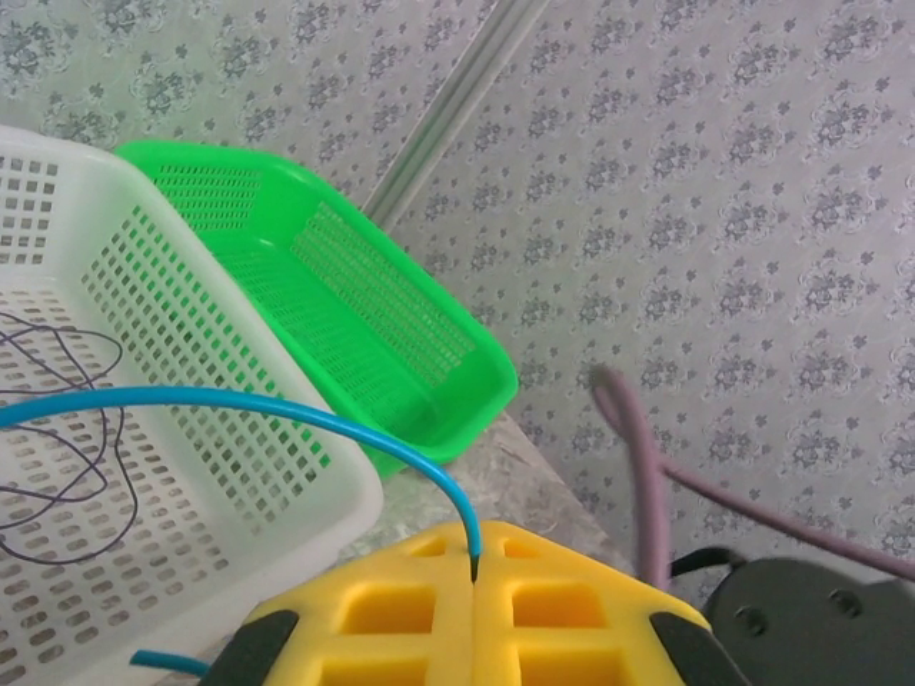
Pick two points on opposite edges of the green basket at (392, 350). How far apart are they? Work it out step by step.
True span ≈ 37.4 cm
Edges: (174, 142), (477, 434)
Span in the image = √((477 − 174)² + (434 − 142)²) = 421 px
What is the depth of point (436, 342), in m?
0.63
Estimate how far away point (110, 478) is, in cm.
34.3
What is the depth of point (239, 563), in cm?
35.5
